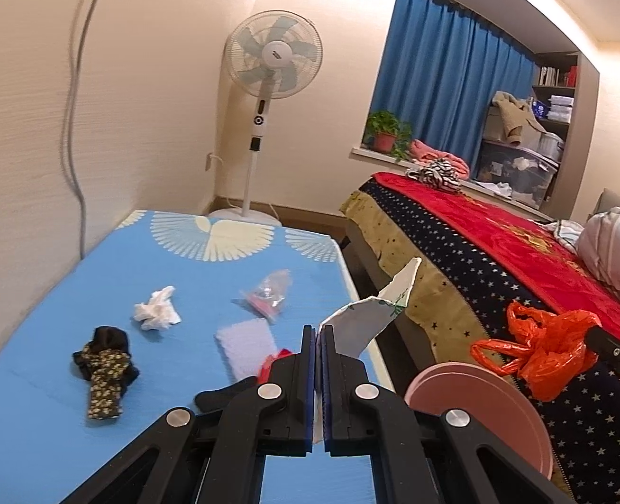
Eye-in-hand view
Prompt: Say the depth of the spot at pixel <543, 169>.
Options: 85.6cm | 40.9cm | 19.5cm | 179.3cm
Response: 179.3cm

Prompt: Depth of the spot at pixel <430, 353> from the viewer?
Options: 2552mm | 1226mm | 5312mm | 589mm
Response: 589mm

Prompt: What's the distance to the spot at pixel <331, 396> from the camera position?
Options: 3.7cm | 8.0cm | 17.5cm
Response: 8.0cm

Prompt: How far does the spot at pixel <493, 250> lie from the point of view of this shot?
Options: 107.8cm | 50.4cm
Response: 50.4cm

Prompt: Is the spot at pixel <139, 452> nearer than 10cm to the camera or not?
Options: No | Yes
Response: Yes

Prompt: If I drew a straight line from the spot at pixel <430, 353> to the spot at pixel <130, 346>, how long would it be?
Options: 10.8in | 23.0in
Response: 23.0in

